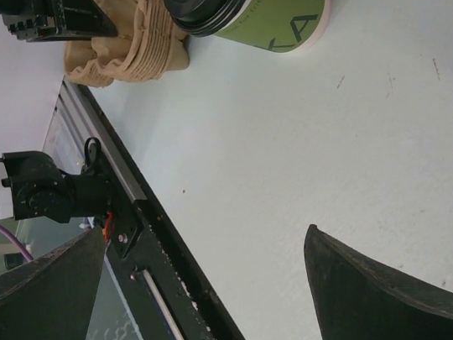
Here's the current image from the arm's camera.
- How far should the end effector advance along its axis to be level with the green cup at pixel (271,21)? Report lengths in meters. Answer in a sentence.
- Projected onto the approach axis, the distance from the fingertips to the green cup at pixel (271,21) comes to 0.174 m.
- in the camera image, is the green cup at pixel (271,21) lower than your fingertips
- No.
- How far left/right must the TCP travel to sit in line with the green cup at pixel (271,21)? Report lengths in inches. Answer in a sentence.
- Laterally, the green cup at pixel (271,21) lies away from the gripper tips by 1.9 in to the right.
